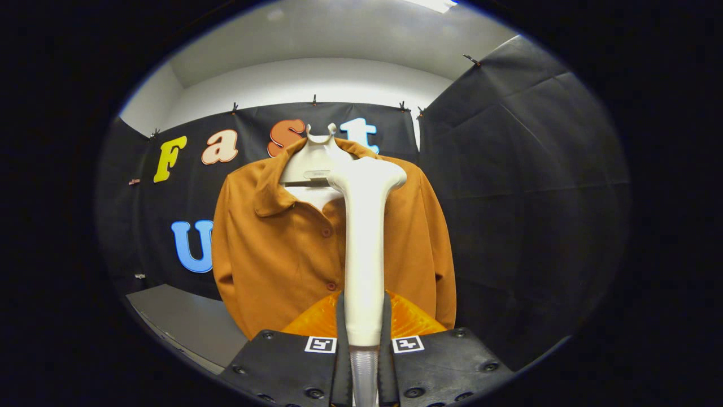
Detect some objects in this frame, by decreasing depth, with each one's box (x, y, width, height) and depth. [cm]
- orange letter S: [267, 119, 38, 38]; 82.5 cm
- white clothes hanger: [279, 123, 78, 62]; 32.4 cm
- brown jacket: [212, 138, 244, 201]; 26.5 cm

